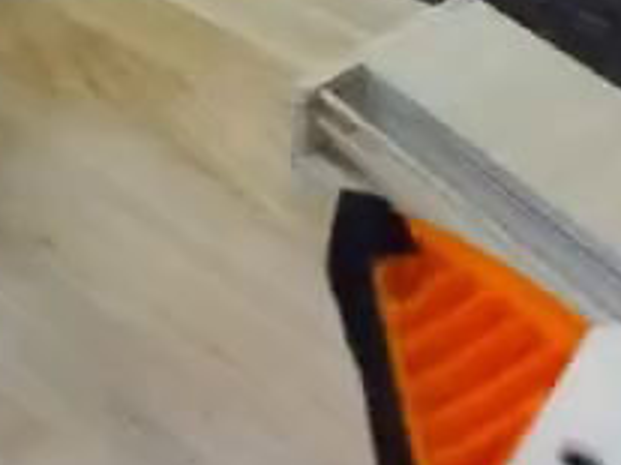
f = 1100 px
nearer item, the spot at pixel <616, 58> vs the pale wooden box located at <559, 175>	The pale wooden box located at <559, 175>.
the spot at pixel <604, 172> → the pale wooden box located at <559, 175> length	0.02 m.
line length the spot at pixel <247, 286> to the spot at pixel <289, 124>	0.11 m.
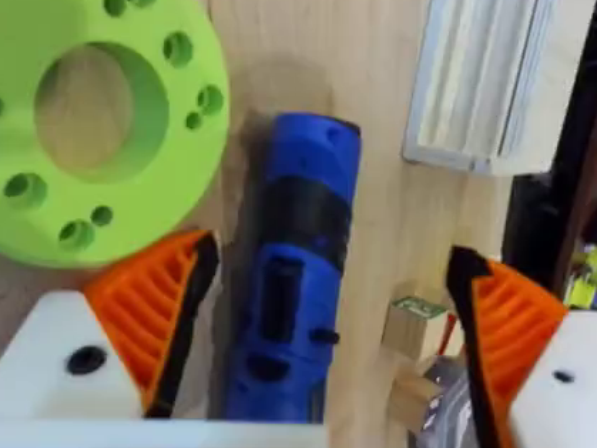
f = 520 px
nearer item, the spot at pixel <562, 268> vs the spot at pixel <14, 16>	The spot at pixel <14, 16>.
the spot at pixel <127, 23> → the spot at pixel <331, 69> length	0.11 m.
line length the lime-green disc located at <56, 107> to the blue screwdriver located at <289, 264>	0.09 m.
